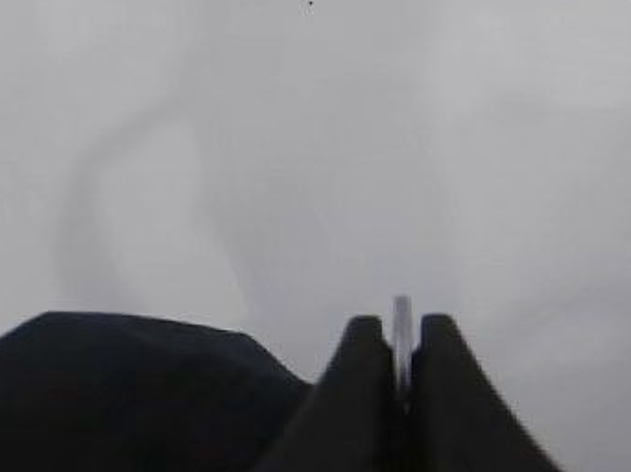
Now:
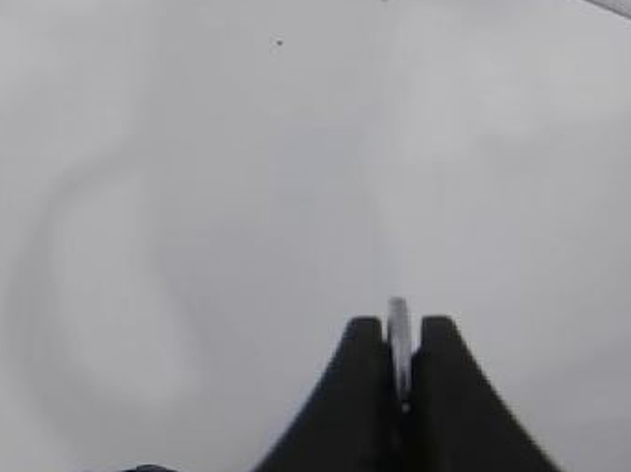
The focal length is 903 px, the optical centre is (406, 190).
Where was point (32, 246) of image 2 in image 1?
[71, 189]
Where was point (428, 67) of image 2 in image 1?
[454, 33]
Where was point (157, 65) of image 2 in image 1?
[192, 21]
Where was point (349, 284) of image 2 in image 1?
[372, 237]
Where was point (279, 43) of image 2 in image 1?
[310, 4]
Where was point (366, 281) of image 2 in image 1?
[388, 235]
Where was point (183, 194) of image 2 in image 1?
[216, 146]
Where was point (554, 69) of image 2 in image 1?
[575, 40]
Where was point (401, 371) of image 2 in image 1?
on the gripper
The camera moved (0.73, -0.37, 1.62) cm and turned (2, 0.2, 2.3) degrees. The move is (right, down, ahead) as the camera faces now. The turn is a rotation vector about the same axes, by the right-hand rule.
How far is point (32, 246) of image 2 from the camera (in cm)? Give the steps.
Same point in image 1: (71, 189)
Lens distortion: small
Corrected for the turn = (71, 189) rotated by (-2, -0.2, -2.3) degrees = (68, 234)
Shift in x = 68 − 32 = 36 px
Pixels from centre = 68 − 406 = -338 px
Depth = (focal length × move right − pixels from centre × move ahead) ÷ shift = (903 × 0.73 − (-338) × 1.62) ÷ 36 = (659.19 − (-547.56)) ÷ 36 = 1206.75 ÷ 36 = 33.5 cm
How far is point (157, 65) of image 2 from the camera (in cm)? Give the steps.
Same point in image 1: (192, 21)
Lens distortion: small
Corrected for the turn = (192, 21) rotated by (-2, -0.2, -2.3) degrees = (184, 62)
Shift in x = 184 − 157 = 27 px
Pixels from centre = 184 − 406 = -222 px
Depth = (focal length × move right − pixels from centre × move ahead) ÷ shift = (903 × 0.73 − (-222) × 1.62) ÷ 27 = (659.19 − (-359.64)) ÷ 27 = 1018.83 ÷ 27 = 37.7 cm
